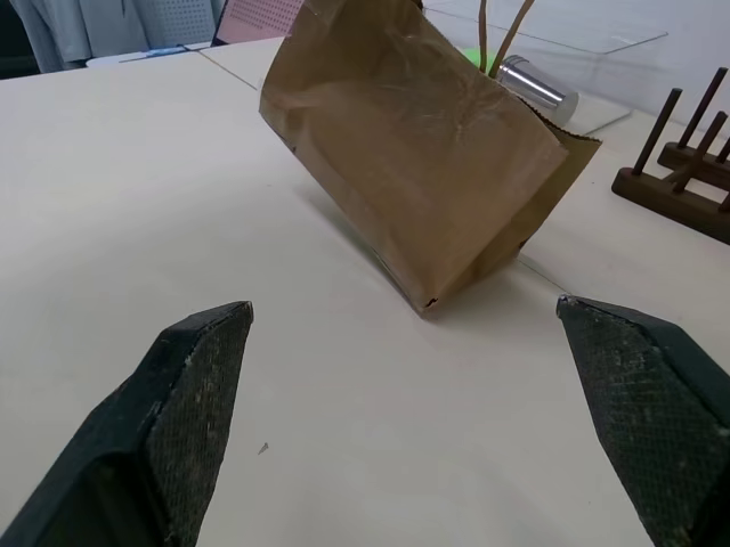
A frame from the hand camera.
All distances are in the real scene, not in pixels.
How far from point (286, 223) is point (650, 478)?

30.7 cm

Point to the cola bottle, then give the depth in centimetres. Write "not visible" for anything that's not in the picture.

not visible

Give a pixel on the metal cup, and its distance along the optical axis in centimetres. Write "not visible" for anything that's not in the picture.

(536, 86), 50.8 cm

